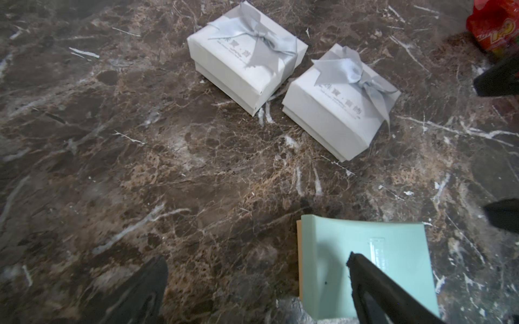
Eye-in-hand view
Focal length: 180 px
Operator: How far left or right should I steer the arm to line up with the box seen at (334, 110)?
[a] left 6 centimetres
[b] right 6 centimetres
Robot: b
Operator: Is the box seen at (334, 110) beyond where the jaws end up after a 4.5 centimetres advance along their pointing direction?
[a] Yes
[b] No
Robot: a
